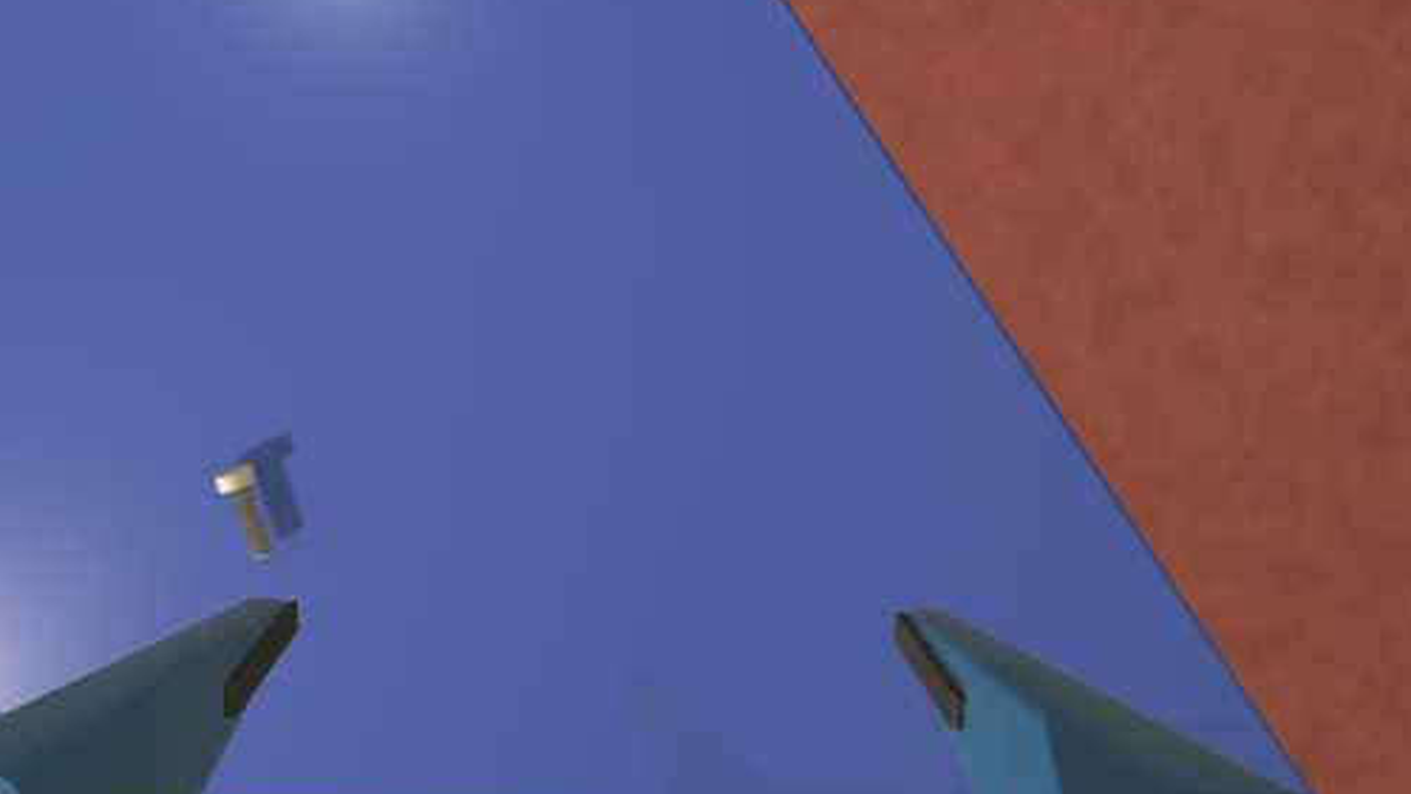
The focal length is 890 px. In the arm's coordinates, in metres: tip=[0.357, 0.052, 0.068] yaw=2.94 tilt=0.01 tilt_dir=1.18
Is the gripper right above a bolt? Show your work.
Bolt: at (245, 506)
Going straight down, the gripper lands at: (601, 403)
Gap right in the picture ≈ -0.111 m
Gap up in the picture ≈ -0.033 m
Picture right, in the arm's axes = (cos(yaw), sin(yaw)) = (cos(2.94), sin(2.94)) = (-0.980, 0.200)
Picture up, in the arm's axes = (-sin(yaw), cos(yaw)) = (-0.200, -0.980)
Move = gap right × picture right + gap up × picture up = -0.111 × (-0.980, 0.200) + (-0.033) × (-0.200, -0.980) = (0.115, 0.010) m
Target = tip + move = (0.357, 0.052) + (0.115, 0.010) = (0.472, 0.062) m
Length of the move = √(0.115² + 0.010²) = 0.115 m
Lined up (within 0.02 m)? 0.115 ≥ 0.02, so no
